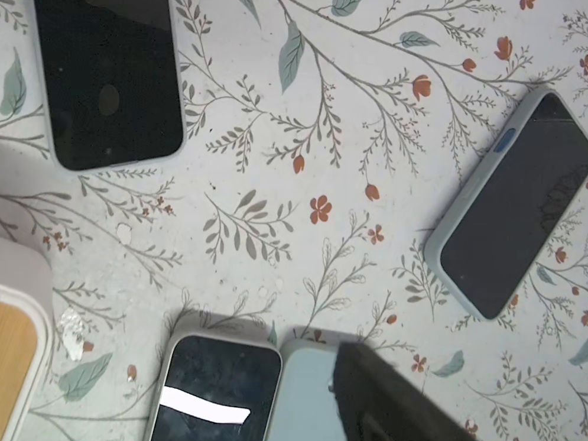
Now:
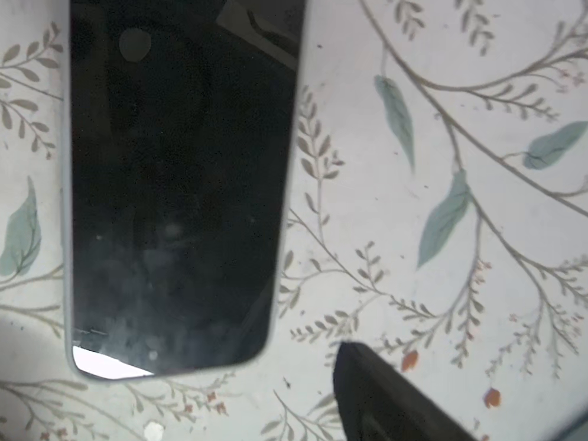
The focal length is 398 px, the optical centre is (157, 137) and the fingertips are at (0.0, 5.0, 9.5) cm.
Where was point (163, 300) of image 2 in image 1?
[109, 114]
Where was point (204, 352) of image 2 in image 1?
[143, 148]
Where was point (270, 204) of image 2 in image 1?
[165, 45]
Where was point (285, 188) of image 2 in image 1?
[173, 39]
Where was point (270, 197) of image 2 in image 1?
[165, 41]
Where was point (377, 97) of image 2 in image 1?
out of view
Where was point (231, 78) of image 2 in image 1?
out of view
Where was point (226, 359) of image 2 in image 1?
[159, 152]
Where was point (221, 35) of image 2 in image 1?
out of view
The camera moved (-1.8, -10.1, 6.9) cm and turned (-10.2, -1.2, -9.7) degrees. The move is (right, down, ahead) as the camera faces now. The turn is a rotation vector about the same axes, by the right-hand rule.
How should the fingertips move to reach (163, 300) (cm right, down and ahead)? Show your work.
Match in image 1: (109, 114)
Lens distortion: small
With the camera's turn undone = (109, 114) rotated by (10.2, 1.2, 9.7) degrees = (127, 34)
Shift in y = 34 − 300 = -266 px
Pixels from centre = 34 − 137 = -103 px
Depth = (focal length × move down − pixels from centre × move ahead) ÷ shift = (398 × (-10.1) − (-103) × 6.9) ÷ (-266) = (-4019.8 − (-710.7)) ÷ (-266) = -3309.1 ÷ (-266) = 12.4 cm
Right of the camera ≈ 0.2 cm
Down from the camera ≈ 4.7 cm
From the fingertips = (right, down, depth) − fingertips = (0.2, 4.7, 12.4) − (0.0, 5.0, 9.5) = (0.2, -0.3, 2.9) cm
Would closing now pinch that exact spot? no
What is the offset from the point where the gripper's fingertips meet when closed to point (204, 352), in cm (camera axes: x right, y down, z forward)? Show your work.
Match in image 1: (143, 148)
Lens distortion: small
With the camera's turn undone = (143, 148) rotated by (10.2, 1.2, 9.7) degrees = (156, 75)
Shift in y = 75 − 352 = -277 px
Pixels from centre = 75 − 137 = -62 px
Depth = (focal length × move down − pixels from centre × move ahead) ÷ shift = (398 × (-10.1) − (-62) × 6.9) ÷ (-277) = (-4019.8 − (-427.8)) ÷ (-277) = -3592 ÷ (-277) = 13.0 cm
Right of the camera ≈ 1.5 cm
Down from the camera ≈ 6.6 cm
From the fingertips = (right, down, depth) − fingertips = (1.5, 6.6, 13.0) − (0.0, 5.0, 9.5) = (1.5, 1.6, 3.5) cm
Would closing now pinch that exact spot? no
